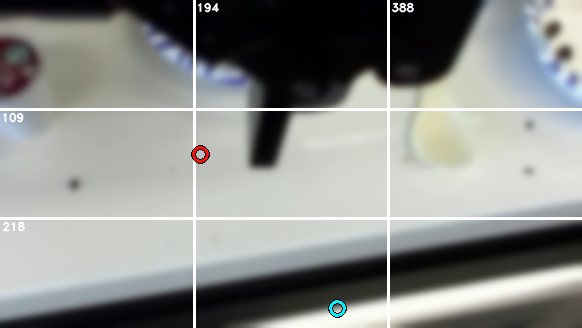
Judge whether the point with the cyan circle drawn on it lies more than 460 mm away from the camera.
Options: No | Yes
No
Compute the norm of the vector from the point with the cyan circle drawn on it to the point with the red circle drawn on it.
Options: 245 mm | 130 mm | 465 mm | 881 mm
130 mm
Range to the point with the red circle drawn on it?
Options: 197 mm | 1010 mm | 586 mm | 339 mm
339 mm
